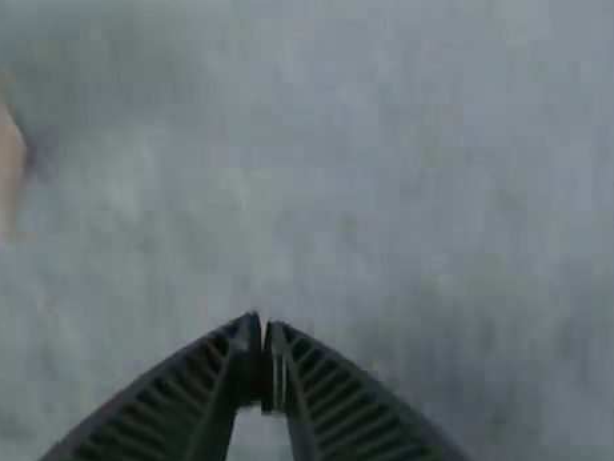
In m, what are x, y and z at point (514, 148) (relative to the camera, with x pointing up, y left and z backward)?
(0.036, -0.091, -0.268)

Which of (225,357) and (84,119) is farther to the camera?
(84,119)

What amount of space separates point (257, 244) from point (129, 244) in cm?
5.0

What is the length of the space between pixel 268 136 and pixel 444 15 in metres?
0.120

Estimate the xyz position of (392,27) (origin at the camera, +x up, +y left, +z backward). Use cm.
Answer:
(10.3, -4.3, -30.3)

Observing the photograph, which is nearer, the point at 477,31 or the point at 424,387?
the point at 424,387

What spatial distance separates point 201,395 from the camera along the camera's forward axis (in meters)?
0.102

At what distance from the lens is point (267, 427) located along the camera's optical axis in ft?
0.675

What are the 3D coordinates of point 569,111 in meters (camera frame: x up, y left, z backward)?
(0.054, -0.119, -0.279)

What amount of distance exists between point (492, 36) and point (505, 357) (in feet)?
0.538

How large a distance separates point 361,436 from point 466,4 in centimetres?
27.6

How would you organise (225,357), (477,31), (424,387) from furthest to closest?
(477,31)
(424,387)
(225,357)

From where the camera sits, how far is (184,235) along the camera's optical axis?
23.7 cm

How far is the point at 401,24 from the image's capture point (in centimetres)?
30.4

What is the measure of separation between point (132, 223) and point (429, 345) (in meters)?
0.123

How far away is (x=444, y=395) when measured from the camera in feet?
0.705

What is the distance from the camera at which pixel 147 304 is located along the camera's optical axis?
0.731 ft

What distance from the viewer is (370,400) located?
0.328ft

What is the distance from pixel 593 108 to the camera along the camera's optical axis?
0.917 feet

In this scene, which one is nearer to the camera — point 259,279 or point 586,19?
point 259,279

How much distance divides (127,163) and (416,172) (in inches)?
4.81

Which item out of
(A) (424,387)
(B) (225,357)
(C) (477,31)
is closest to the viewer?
(B) (225,357)

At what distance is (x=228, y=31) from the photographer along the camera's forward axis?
295mm
